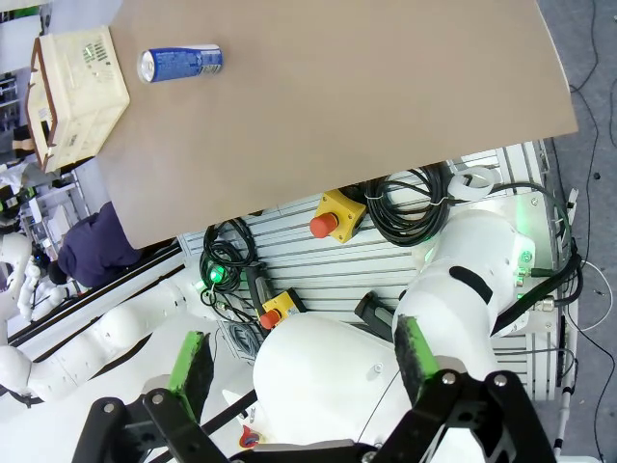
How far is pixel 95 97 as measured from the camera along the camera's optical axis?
26.59 inches

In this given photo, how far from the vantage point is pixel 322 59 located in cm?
41.5

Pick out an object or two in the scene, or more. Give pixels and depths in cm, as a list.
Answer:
- Shopping basket [82,92]: 64.9 cm
- table [366,106]: 40.9 cm
- blue can [179,64]: 46.4 cm

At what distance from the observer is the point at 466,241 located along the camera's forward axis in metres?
0.44

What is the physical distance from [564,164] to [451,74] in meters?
1.05

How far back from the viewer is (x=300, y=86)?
0.45m

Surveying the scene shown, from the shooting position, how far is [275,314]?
0.82 meters

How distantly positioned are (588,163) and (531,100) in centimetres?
103.7

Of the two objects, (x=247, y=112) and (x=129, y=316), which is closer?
(x=247, y=112)

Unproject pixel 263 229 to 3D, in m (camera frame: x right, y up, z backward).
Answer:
(-0.109, 0.021, -0.837)

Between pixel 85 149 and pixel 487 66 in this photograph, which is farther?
pixel 85 149

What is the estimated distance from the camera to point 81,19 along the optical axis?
792mm

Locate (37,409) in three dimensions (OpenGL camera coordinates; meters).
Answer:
(-1.145, -0.722, -1.020)

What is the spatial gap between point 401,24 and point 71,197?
5.33 metres

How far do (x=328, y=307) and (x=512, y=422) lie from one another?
28.90 inches

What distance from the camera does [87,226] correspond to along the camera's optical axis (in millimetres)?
2403

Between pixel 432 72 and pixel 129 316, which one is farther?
pixel 129 316

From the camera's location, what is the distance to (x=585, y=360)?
1130 mm
